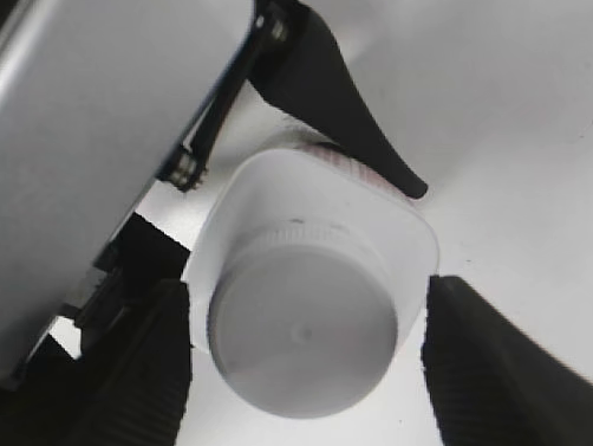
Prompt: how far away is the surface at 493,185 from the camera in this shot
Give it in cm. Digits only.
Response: 22.8

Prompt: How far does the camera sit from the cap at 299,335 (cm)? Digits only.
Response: 12.2

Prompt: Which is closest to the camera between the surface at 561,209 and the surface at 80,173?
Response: surface at 80,173

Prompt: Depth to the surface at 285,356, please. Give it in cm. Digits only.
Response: 12.3

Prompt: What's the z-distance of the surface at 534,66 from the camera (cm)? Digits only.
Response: 21.4

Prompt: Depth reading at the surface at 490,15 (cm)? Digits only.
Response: 21.0

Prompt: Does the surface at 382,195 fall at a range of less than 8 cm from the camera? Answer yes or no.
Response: no

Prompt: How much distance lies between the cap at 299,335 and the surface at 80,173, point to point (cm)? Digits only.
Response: 6.6

